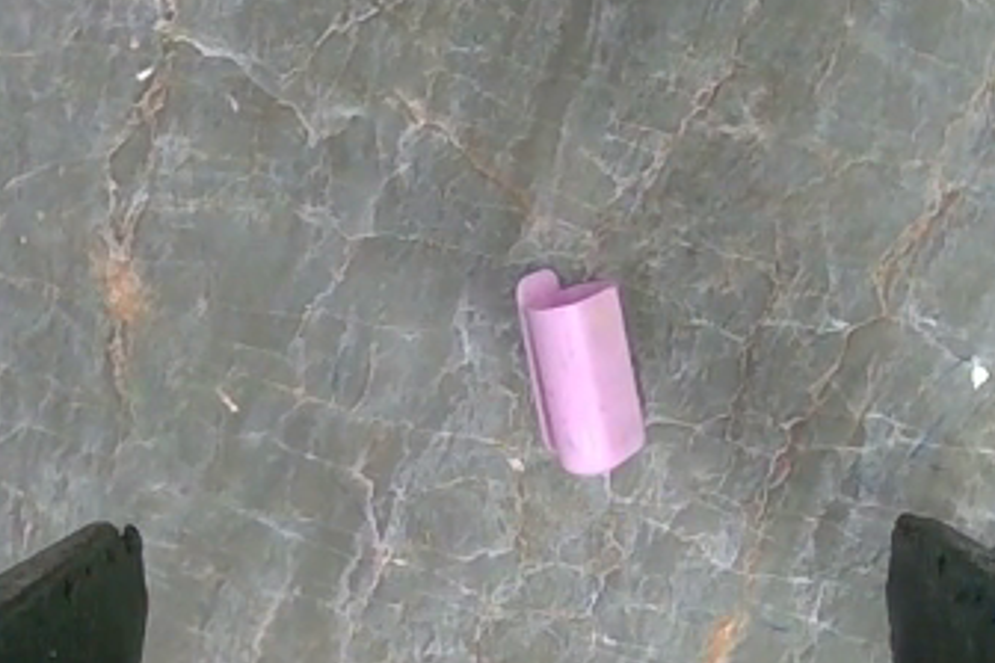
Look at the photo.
**Question:** How about the lilac-pink cap, does it exceed 9 mm across?
**Answer:** Yes.

**Question:** In this picture, how far from the camera is the lilac-pink cap?
**Answer:** 275 mm.

**Question:** How long is the lilac-pink cap, measured along its longest visible side?
**Answer:** 41 mm.

